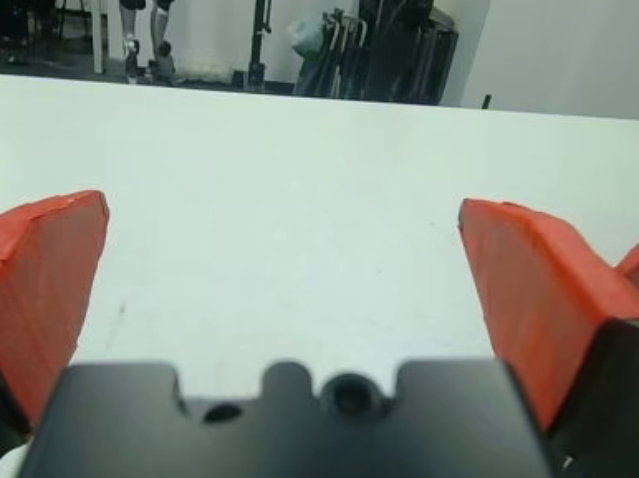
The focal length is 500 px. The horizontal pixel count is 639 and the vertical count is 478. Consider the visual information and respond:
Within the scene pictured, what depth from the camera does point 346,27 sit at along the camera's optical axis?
2.848 metres

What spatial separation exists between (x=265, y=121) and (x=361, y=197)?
21.0cm

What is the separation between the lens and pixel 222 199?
384mm

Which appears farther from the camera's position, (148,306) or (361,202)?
(361,202)

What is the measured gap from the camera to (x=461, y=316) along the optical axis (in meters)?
0.289

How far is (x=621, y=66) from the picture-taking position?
280.0 cm

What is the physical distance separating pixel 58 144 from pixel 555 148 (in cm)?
54.8

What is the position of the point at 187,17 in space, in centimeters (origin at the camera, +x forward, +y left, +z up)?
(350.7, 93.1, 156.6)

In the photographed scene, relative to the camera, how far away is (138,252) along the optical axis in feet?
0.999

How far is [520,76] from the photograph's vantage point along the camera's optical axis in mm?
2812

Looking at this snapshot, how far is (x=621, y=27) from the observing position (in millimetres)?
2713

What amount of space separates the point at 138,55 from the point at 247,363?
11.975 feet

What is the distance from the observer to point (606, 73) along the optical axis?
9.245 feet

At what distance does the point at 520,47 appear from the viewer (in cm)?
274.7

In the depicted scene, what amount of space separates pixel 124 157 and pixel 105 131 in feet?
0.238

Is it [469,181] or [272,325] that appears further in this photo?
[469,181]

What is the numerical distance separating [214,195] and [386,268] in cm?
15.1

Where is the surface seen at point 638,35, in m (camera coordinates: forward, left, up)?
(2.733, -1.661, 1.062)

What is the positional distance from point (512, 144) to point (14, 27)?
13.619 ft

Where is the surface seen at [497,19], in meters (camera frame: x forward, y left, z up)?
(2.685, -0.919, 1.142)
